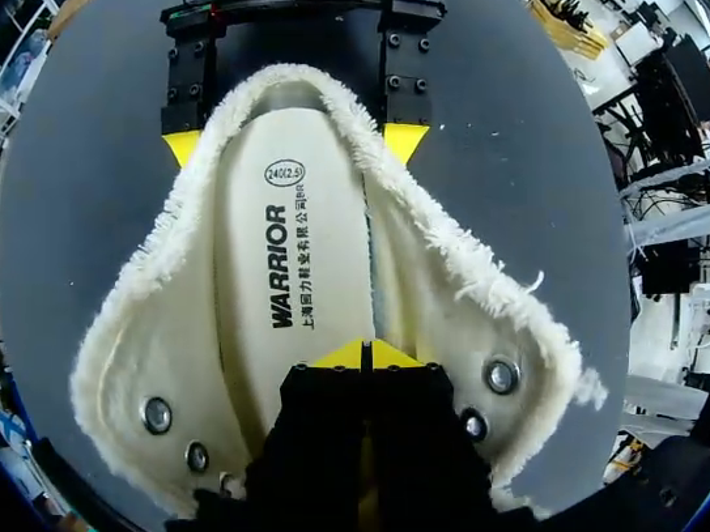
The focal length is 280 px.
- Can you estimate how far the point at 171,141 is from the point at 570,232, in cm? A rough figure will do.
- 25 cm
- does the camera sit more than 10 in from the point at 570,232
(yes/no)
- No
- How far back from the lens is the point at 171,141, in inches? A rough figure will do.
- 4 in
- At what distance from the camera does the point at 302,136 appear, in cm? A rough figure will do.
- 10 cm
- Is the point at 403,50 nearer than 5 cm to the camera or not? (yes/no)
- No
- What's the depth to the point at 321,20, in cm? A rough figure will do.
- 14 cm
